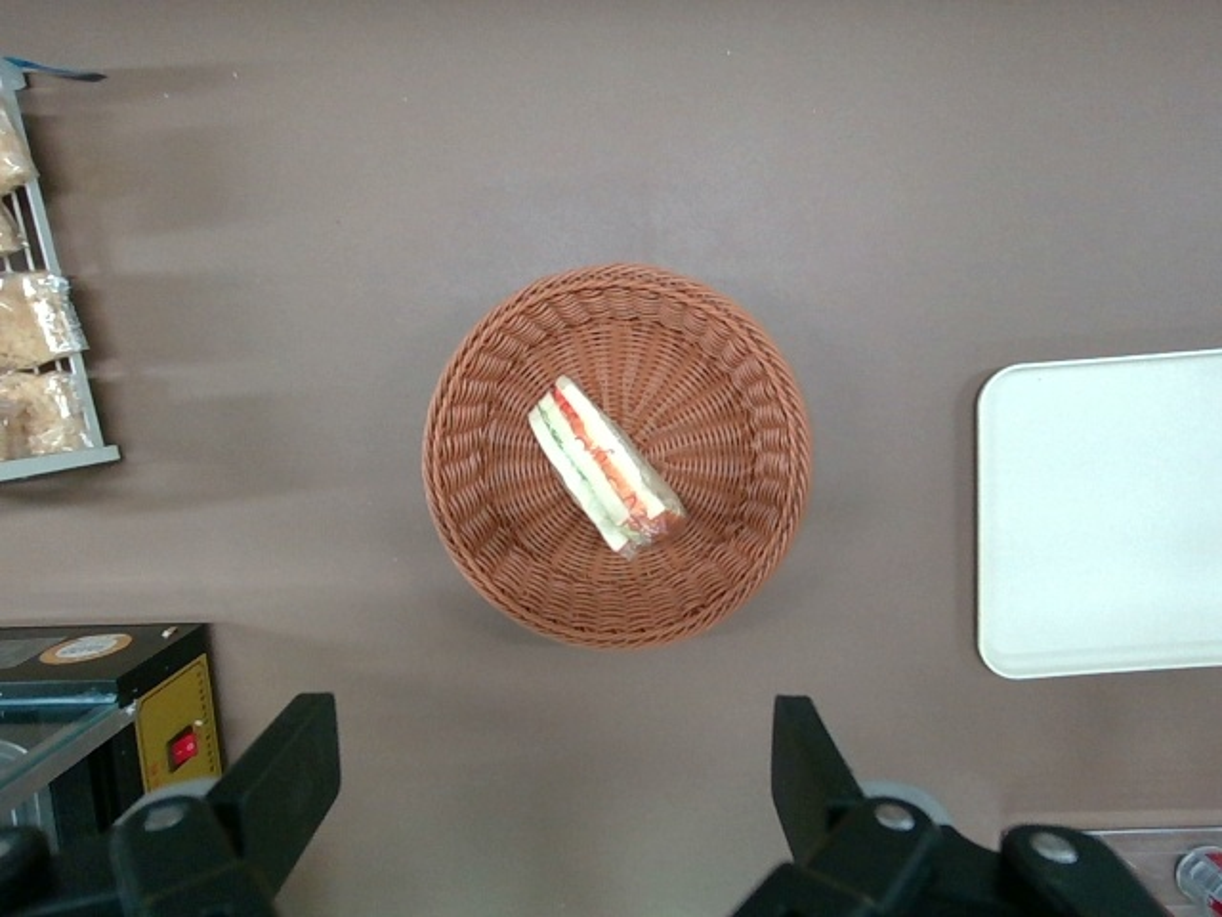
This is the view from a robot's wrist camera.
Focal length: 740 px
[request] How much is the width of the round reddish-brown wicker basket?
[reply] about 29.2 cm
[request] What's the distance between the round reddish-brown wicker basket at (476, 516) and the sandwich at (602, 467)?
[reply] about 13.3 cm
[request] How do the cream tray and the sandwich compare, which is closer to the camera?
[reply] the sandwich
